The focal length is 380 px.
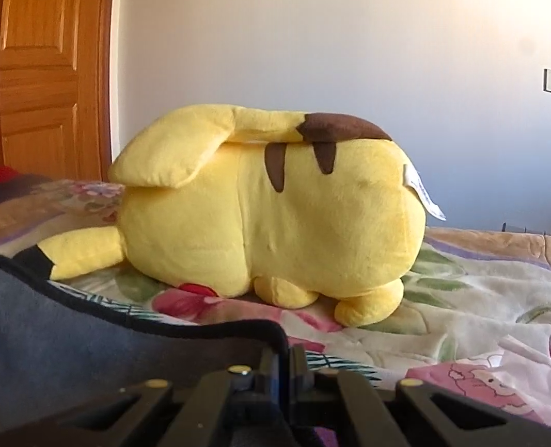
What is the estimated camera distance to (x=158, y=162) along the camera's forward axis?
15.88 inches

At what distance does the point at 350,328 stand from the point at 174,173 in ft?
0.828

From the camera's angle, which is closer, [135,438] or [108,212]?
[135,438]

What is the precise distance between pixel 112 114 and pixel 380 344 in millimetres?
1723

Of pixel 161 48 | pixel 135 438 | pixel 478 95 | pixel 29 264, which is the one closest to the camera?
pixel 135 438

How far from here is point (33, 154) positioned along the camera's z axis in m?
1.299

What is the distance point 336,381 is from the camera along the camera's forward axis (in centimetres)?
8.8

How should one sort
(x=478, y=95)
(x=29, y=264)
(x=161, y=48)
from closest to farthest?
(x=29, y=264), (x=478, y=95), (x=161, y=48)

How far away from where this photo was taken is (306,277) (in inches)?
15.76

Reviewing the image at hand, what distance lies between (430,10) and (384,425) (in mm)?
1419

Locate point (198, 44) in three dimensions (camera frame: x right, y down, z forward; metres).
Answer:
(-0.323, -0.760, 1.467)

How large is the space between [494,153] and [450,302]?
0.996 meters

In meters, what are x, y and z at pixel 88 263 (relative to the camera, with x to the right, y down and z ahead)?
(-0.228, 0.044, 0.424)

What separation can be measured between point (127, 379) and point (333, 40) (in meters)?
1.363

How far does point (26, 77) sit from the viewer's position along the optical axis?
1183 mm

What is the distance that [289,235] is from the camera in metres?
0.398

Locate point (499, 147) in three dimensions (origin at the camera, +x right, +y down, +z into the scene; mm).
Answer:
(775, -284, 1156)

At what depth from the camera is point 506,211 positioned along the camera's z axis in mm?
1201

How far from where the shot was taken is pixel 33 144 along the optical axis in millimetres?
1293

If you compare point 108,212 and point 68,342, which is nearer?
point 68,342

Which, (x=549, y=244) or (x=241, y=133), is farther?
(x=549, y=244)

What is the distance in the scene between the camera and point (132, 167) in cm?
40.7

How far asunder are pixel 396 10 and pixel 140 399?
1.428 meters
